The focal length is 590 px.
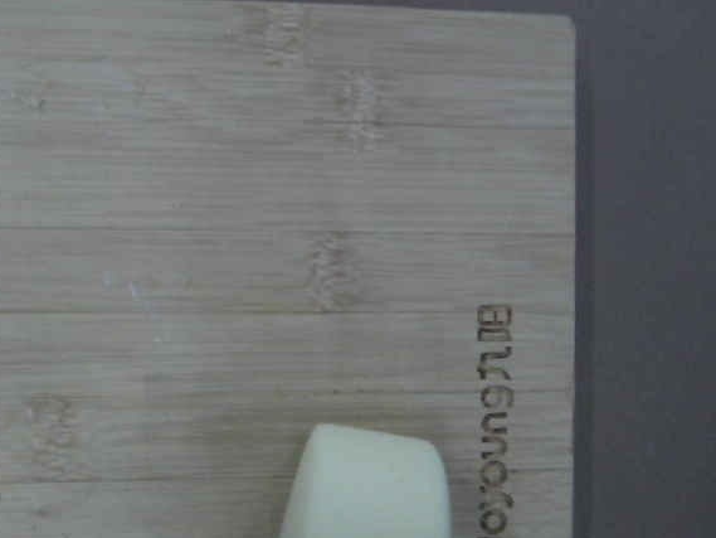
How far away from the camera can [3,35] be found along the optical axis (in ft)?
0.51

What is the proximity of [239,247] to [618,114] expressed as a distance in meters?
0.12

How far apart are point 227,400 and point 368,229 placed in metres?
0.06

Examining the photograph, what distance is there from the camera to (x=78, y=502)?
15.8cm

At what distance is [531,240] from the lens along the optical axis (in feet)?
0.57

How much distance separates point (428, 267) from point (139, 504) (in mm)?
104

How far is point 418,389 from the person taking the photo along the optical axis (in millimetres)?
169

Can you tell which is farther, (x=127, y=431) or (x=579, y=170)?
(x=579, y=170)

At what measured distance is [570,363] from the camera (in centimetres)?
17.5

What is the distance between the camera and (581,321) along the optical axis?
0.597 ft

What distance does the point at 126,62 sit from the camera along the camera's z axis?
0.16 metres

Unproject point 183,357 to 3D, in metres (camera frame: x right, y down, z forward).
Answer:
(-0.048, 0.024, 0.161)

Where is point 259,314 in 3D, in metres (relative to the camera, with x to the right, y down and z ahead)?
(-0.028, 0.013, 0.164)

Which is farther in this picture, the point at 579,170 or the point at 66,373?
the point at 579,170

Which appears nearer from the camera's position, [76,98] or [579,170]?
[76,98]

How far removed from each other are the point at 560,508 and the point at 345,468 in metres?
0.08

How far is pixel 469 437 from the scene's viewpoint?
0.560 ft

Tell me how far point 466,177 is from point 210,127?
7.4cm

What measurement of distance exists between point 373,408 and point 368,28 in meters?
0.11

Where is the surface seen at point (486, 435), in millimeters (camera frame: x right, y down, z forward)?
(37, 48, 171)

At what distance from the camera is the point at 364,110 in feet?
0.55
